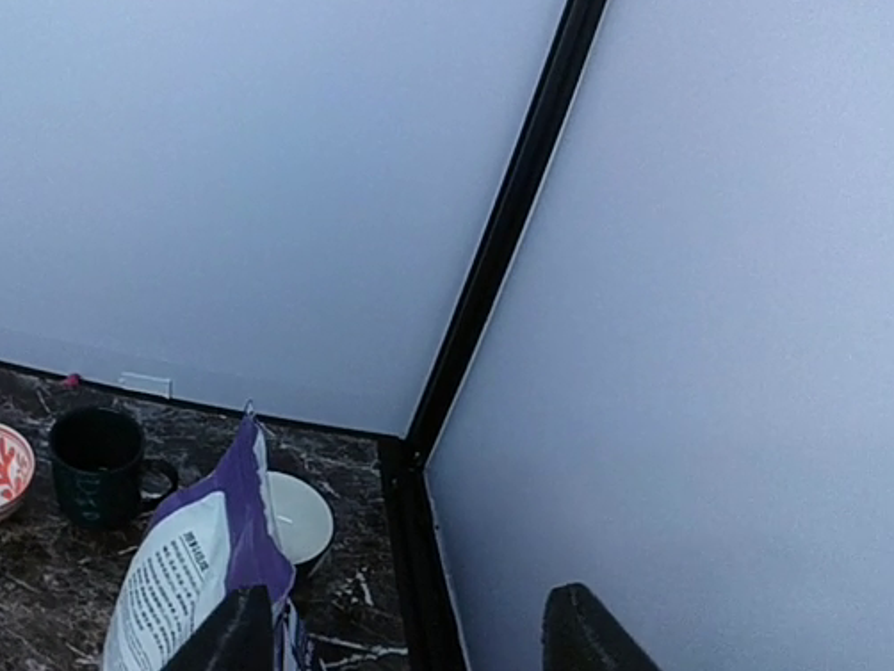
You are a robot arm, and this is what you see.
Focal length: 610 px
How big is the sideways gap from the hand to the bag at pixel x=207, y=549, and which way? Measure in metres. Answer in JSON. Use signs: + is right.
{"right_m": -0.090}
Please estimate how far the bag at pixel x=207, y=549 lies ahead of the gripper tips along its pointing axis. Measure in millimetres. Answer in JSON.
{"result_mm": 116}
